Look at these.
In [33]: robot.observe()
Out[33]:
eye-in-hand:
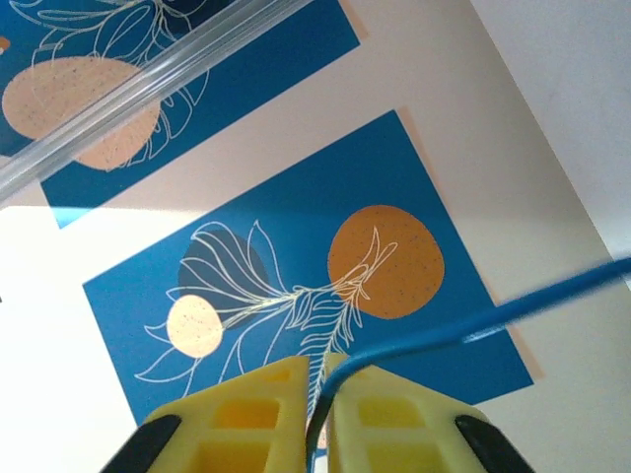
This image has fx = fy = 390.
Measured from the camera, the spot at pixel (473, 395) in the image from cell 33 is 52.0 centimeters away.
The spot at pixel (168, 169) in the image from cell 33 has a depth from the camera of 64.6 centimeters.
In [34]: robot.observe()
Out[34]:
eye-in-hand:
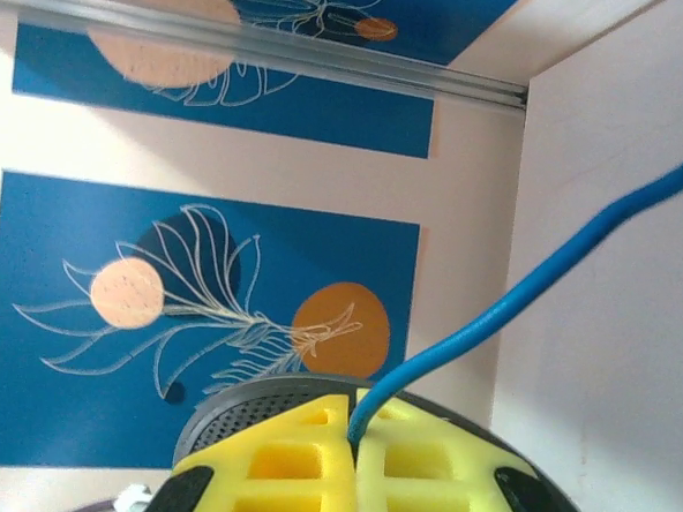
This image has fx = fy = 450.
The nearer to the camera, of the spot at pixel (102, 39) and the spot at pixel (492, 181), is the spot at pixel (102, 39).
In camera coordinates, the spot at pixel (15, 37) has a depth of 63.0 centimeters.
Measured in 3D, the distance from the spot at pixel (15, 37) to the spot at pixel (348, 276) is 58.2 centimeters.
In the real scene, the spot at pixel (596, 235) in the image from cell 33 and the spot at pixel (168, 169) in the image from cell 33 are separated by 62.7 centimeters, point to point.
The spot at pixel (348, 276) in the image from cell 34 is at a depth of 72.4 centimeters.
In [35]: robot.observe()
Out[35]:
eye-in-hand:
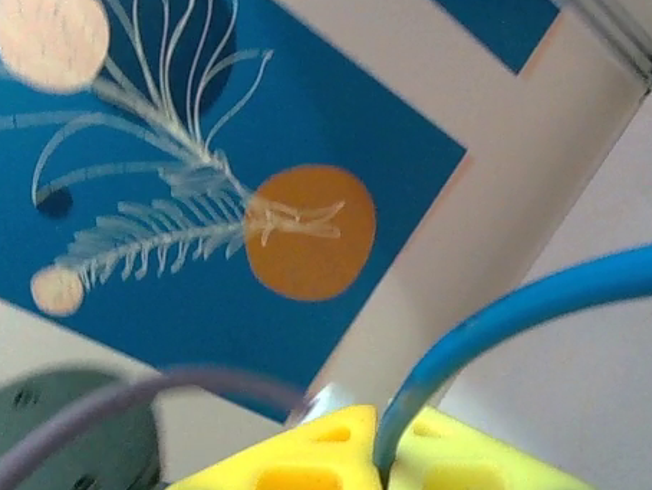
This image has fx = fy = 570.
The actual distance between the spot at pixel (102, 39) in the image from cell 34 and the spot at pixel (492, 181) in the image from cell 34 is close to 63.9 centimeters.
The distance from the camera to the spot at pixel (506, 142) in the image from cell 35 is 69.1 centimeters.
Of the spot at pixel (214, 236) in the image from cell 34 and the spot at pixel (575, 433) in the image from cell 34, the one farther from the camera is the spot at pixel (214, 236) in the image from cell 34.
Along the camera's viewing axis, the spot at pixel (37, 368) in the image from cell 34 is 64.7 centimeters out.
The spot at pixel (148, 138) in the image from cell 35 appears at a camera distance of 59.6 centimeters.
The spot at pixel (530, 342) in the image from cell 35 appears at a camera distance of 61.3 centimeters.
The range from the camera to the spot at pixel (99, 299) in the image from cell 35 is 62.8 centimeters.
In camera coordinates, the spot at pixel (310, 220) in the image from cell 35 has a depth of 65.8 centimeters.
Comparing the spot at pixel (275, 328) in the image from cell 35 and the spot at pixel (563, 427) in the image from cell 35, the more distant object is the spot at pixel (275, 328) in the image from cell 35.
